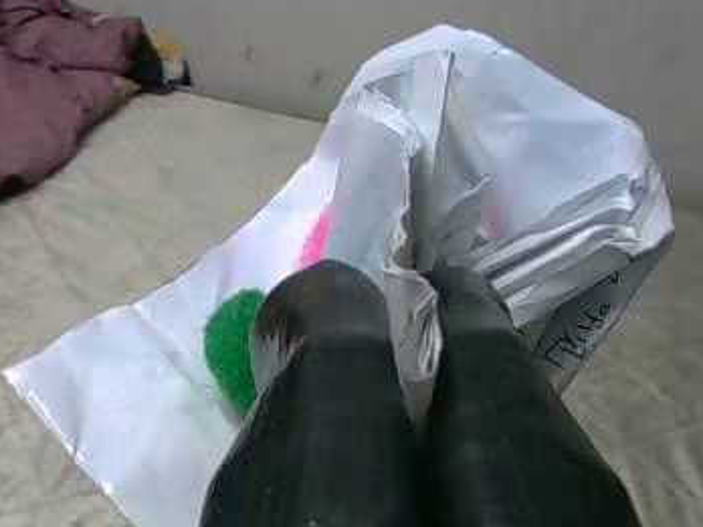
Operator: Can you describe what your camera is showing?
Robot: Dark gripper fingers are pinching crumpled white material with green and pink patches, over a beige surface with a maroon cloth in the corner.
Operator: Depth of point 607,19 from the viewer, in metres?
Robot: 1.118 metres
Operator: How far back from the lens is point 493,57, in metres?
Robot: 0.121 metres
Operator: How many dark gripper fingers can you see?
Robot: Two
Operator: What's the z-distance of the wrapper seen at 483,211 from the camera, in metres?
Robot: 0.117 metres
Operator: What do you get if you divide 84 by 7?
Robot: 84 divided by 7 is 12.
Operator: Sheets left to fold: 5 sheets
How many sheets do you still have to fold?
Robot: 5 sheets
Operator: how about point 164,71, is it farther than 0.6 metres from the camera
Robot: yes
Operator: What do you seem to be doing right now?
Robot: I seem to be gripping and handling a crumpled white sheet.
